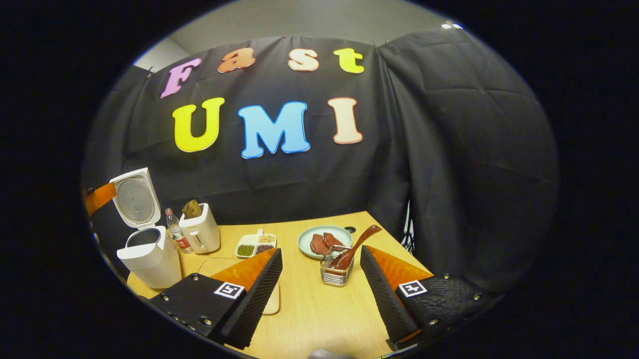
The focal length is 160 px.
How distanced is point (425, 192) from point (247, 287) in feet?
2.763

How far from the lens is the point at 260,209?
797mm

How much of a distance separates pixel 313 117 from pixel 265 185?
0.469 metres

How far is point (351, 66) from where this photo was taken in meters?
0.790

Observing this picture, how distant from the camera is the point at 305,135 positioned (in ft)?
2.600

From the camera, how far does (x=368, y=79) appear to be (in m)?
0.803

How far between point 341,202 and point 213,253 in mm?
703

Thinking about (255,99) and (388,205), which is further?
(388,205)

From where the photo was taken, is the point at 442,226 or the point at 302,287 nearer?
the point at 302,287

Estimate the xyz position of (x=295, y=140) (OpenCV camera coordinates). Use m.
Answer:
(-0.129, -0.240, 0.782)

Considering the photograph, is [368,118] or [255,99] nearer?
[255,99]

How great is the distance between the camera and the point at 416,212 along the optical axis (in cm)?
73.6

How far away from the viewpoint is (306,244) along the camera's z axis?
21.53 inches

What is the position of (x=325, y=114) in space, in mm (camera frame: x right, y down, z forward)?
(23, -416, 795)

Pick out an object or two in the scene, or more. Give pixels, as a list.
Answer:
- wire holder [337,271]
- rice tray [272,301]
- cooker [147,252]

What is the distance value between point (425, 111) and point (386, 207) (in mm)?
675

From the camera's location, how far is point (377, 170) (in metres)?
0.889

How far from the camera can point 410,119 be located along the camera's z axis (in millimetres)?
756
